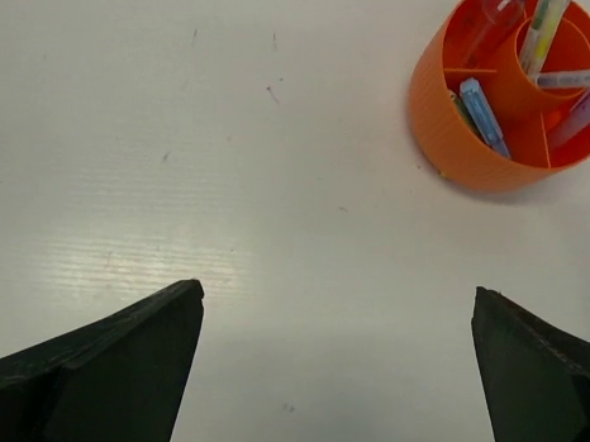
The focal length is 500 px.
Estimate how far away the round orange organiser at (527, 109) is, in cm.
38.3
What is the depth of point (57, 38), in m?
0.373
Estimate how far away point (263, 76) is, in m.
0.408
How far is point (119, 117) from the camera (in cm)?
37.5
